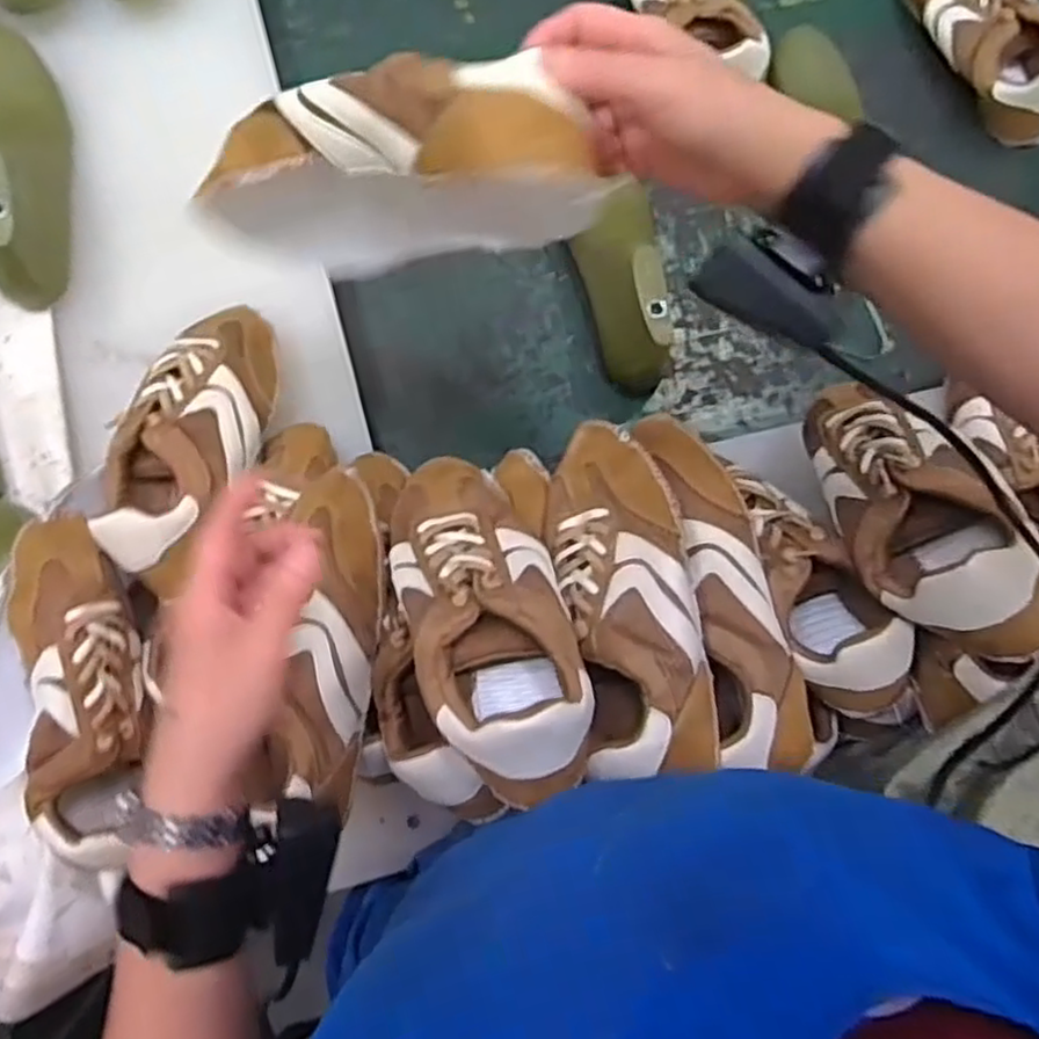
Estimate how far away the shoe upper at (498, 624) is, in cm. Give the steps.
Edges: (434, 460), (538, 803)
True span ≈ 21.2 cm
Span in pixels = √((538 − 434)² + (803 − 460)²) = 358 px
Focal length ≈ 800 px
Distance from the camera = focal length × true span / span in pixels = 800 × 21.2 / 358 = 47.4 cm
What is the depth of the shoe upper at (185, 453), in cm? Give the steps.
Edges: (267, 320), (113, 563)
True span ≈ 20.3 cm
Span in pixels = √((267 − 113)² + (563 − 320)²) = 288 px
Distance from the camera = focal length × true span / span in pixels = 800 × 20.3 / 288 = 56.4 cm
